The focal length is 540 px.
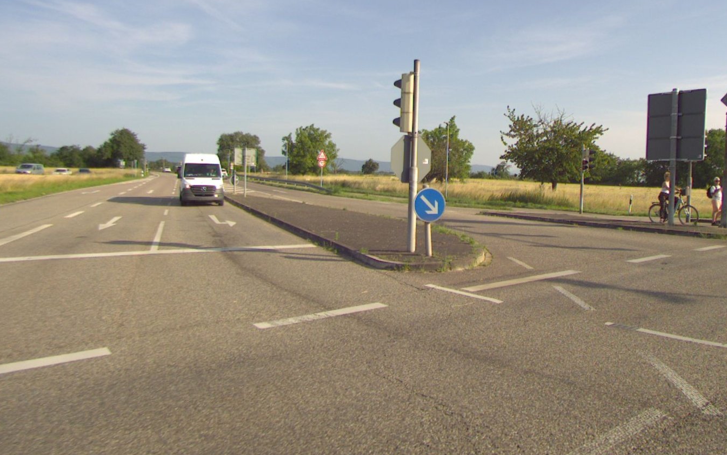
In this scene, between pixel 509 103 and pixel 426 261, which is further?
pixel 509 103

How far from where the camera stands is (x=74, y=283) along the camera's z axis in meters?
8.20

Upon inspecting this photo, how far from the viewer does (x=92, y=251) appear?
1164 cm

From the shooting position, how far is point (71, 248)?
11980mm

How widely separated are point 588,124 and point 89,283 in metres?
44.6

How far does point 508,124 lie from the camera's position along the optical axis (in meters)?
48.0

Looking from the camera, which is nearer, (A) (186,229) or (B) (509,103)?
(A) (186,229)

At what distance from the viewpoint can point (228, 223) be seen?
1759 cm

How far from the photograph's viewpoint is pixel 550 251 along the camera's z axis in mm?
11377

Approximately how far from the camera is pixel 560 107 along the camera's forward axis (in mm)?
45883

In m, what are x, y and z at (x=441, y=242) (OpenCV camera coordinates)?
(1.72, 0.31, 11.60)

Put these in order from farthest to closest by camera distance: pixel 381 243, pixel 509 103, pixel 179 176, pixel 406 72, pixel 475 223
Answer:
pixel 509 103 > pixel 179 176 > pixel 475 223 > pixel 381 243 > pixel 406 72

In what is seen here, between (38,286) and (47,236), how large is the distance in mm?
7566

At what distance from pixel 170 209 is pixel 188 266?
15653 millimetres

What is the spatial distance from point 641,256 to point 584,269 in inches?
93.0

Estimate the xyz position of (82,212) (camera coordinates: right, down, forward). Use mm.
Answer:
(-11140, -644, 22713)

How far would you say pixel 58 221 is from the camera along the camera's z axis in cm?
1869

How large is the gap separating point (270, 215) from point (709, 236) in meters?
14.1

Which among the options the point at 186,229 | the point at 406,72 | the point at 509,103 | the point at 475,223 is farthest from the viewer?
the point at 509,103

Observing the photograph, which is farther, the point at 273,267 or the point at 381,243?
the point at 381,243

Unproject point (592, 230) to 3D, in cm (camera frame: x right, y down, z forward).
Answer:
(712, 11, 1615)

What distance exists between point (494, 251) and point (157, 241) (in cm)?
784

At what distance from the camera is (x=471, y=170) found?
5952 centimetres
